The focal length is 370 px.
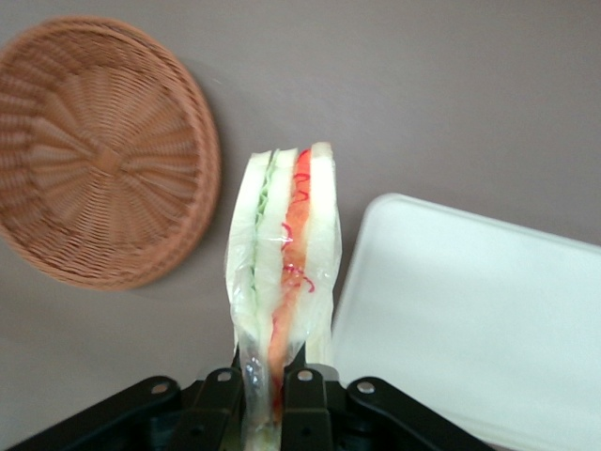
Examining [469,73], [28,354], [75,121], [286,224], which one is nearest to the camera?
[286,224]

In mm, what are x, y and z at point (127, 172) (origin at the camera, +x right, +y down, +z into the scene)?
(-211, -69, 434)

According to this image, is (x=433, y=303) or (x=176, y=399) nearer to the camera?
(x=176, y=399)

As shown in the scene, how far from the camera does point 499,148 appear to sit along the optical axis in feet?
1.334

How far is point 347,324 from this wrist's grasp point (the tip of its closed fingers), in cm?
30.4

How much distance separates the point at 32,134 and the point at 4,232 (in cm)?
12.2

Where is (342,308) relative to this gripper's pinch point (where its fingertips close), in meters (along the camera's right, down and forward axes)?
(0.061, 0.044, 0.286)

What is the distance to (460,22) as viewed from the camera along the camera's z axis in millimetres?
390

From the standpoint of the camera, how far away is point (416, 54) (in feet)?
1.311

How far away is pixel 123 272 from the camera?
1.386 feet

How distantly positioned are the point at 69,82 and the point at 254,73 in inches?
8.61

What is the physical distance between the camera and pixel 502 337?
436mm

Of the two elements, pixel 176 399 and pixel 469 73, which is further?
pixel 469 73

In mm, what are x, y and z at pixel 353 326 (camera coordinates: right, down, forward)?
(63, 119, 452)

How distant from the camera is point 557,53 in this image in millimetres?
387

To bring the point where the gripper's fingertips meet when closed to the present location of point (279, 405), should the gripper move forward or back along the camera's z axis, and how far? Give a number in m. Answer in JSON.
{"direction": "back", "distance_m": 0.041}

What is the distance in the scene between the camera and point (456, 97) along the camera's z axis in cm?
40.3

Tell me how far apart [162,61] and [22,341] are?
16.92 inches

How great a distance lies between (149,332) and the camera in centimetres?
48.1

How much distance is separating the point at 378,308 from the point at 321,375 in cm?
34.0

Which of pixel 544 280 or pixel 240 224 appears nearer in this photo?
pixel 240 224

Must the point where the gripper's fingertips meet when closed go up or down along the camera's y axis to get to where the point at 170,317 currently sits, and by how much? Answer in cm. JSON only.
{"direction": "down", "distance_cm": 6.1}

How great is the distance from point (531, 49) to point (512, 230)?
0.197 m

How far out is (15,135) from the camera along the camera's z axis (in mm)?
432

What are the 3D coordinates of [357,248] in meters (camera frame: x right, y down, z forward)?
(0.065, 0.022, 0.435)

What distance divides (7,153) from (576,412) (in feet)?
2.463

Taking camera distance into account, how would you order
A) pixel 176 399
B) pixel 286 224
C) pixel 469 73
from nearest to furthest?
pixel 176 399 < pixel 286 224 < pixel 469 73
